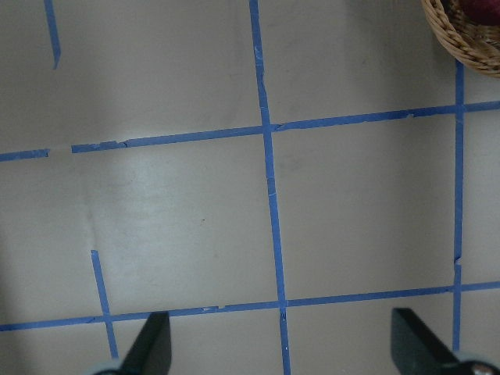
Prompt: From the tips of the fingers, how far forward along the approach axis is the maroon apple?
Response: About 24.6 centimetres

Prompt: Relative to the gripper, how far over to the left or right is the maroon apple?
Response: Right: 23.0 centimetres

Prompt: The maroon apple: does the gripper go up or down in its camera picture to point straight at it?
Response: Up

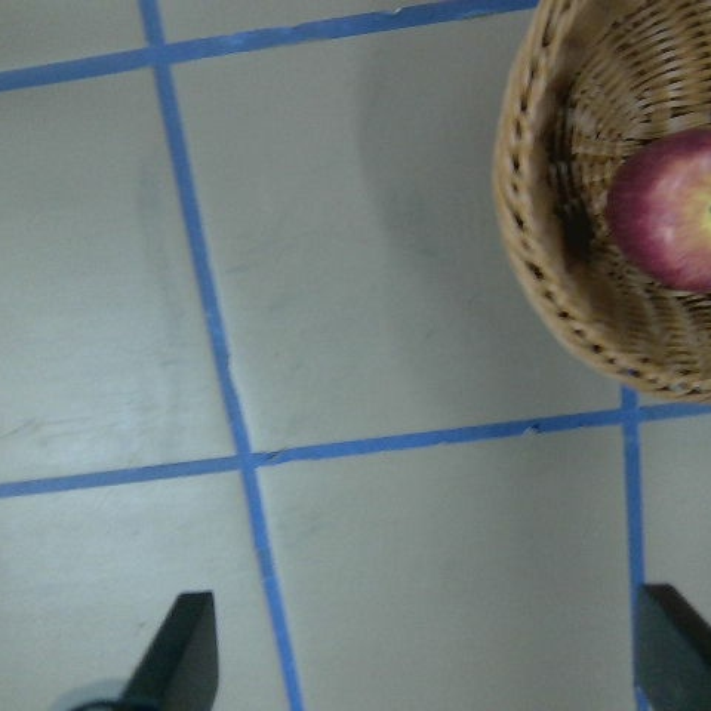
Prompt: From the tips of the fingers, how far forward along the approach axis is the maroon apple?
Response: About 16.3 centimetres

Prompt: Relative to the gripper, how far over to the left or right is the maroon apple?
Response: Right: 13.4 centimetres

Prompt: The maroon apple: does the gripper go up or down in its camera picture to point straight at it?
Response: Up

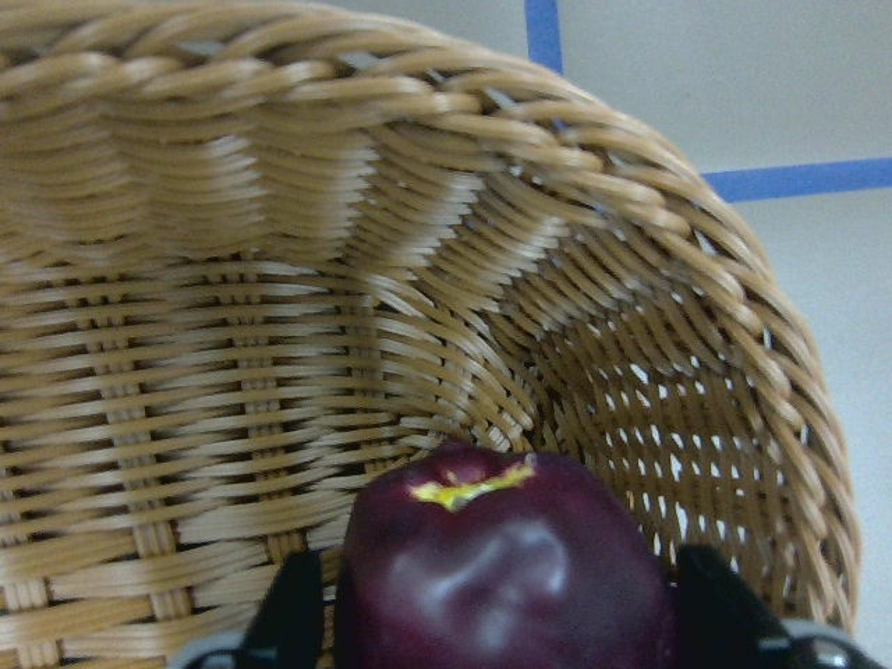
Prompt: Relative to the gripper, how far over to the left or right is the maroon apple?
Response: Left: 0.4 centimetres

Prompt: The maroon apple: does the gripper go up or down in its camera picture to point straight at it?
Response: Up

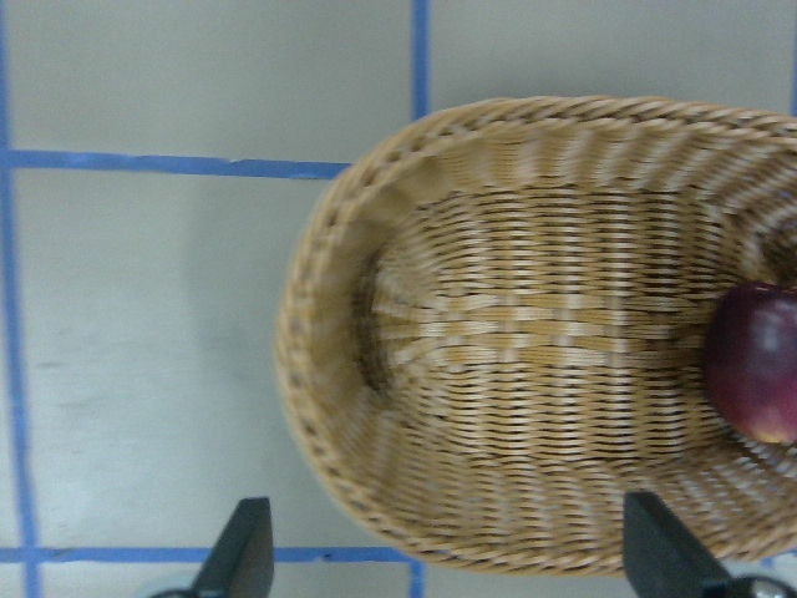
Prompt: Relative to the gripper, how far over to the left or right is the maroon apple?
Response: Right: 17.3 centimetres

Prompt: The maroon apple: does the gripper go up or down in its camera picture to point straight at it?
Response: Up

